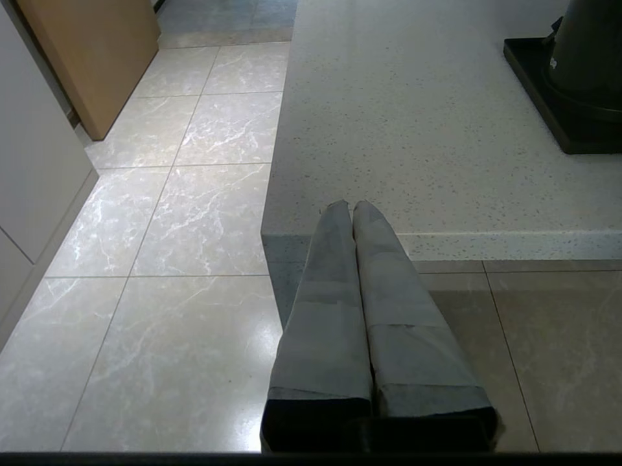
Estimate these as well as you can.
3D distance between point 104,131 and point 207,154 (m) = 0.6
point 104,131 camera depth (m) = 2.2
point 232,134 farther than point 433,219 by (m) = 1.7
